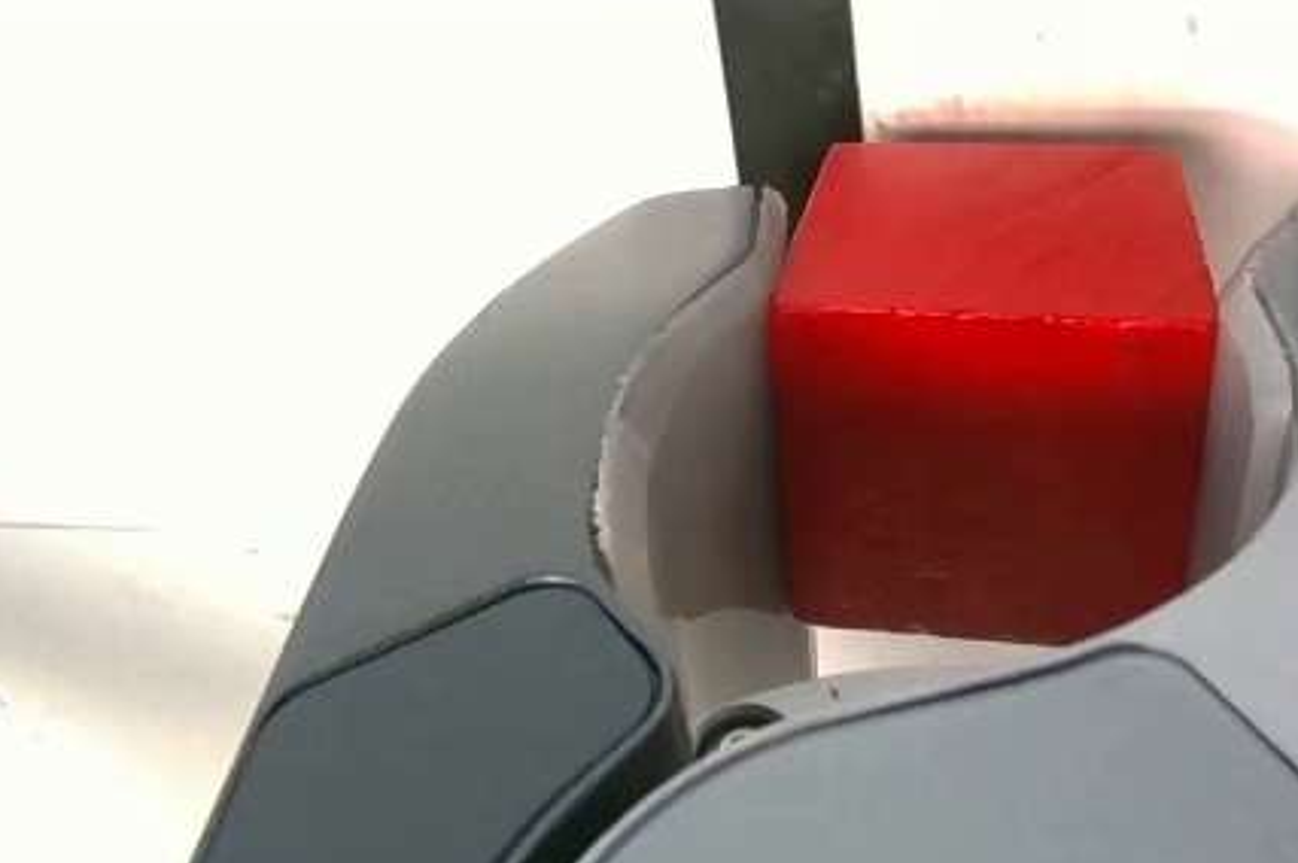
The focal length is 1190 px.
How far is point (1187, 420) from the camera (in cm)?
10.6
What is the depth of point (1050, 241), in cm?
11.8
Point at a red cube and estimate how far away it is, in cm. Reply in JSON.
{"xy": [992, 326], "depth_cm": 10.6}
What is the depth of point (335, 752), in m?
0.07
